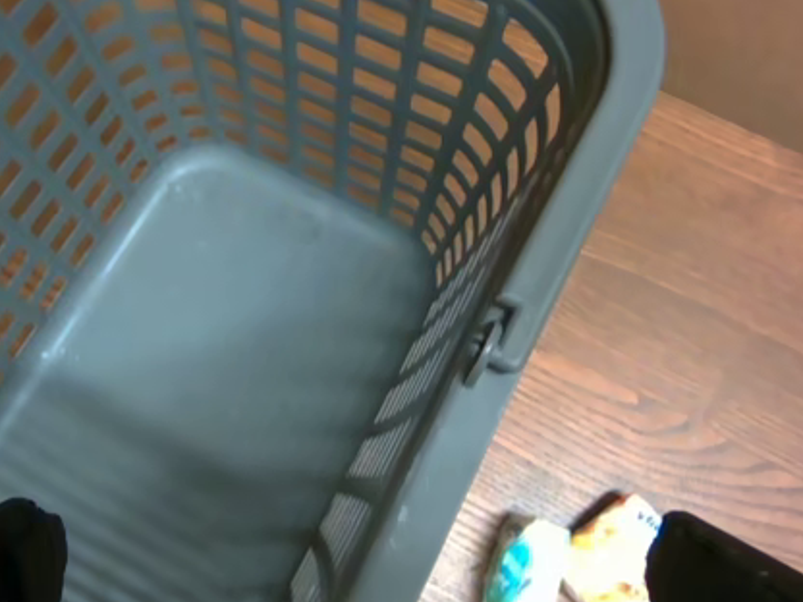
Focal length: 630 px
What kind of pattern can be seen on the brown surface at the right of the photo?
It has a wood grain pattern.
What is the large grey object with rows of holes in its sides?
It is a plastic basket.
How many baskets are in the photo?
There is one basket.
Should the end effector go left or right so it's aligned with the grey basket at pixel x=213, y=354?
left
